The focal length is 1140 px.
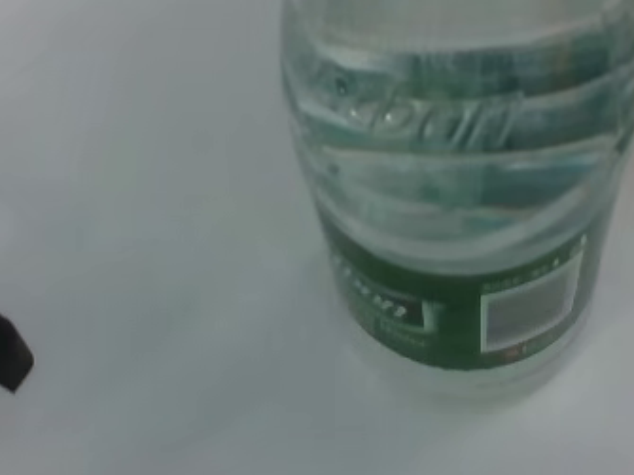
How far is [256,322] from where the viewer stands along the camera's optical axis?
28.5 centimetres

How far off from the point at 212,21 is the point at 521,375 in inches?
5.50

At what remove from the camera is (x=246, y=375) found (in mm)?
279

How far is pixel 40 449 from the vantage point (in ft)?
0.910

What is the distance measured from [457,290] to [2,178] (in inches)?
6.20

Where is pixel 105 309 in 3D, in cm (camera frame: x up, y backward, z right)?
(-1.8, -29.2, -5.4)

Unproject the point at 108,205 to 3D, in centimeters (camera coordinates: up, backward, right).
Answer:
(0.9, -30.5, -5.6)

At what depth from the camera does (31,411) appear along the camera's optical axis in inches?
11.10

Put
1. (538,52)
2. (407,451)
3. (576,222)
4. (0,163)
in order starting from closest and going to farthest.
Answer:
1. (538,52)
2. (576,222)
3. (407,451)
4. (0,163)

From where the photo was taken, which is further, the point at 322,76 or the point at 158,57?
the point at 158,57

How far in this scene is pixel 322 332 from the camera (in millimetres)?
282

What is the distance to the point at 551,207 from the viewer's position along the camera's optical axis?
0.185m

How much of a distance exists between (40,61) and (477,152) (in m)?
0.194

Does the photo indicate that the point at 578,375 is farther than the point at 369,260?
Yes

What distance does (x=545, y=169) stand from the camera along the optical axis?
17.6 cm

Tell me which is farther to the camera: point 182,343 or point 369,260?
point 182,343

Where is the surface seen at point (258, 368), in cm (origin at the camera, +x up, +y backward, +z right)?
(-3.2, -28.0, -1.4)

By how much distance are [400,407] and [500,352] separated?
4.4cm

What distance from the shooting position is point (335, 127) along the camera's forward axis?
171 mm

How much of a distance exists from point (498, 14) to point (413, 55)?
0.041 feet

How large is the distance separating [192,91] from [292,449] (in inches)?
4.21

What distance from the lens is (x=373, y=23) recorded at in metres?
0.159

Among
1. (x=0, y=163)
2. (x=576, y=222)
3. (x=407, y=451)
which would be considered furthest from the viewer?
(x=0, y=163)
